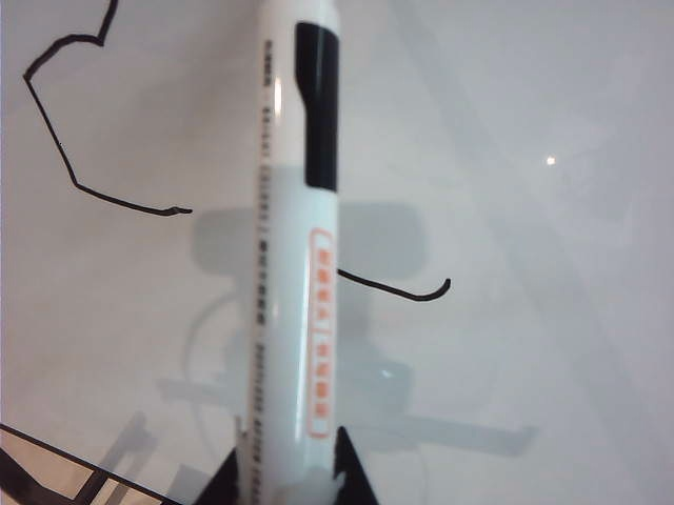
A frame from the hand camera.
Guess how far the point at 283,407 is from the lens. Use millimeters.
79
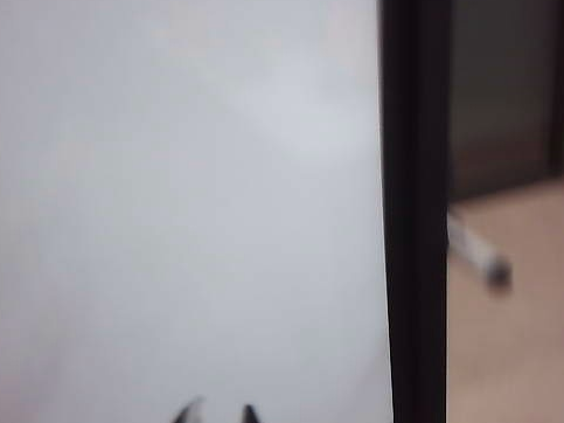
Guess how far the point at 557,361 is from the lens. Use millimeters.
1475
